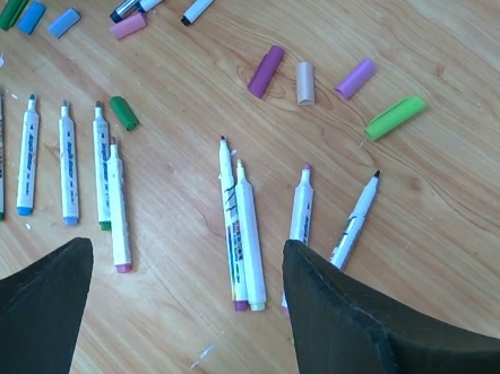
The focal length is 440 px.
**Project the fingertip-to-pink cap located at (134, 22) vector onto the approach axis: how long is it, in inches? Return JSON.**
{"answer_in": 10.9}

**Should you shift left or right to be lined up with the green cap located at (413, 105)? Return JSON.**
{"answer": "right"}

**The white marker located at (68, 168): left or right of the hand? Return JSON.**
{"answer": "left"}

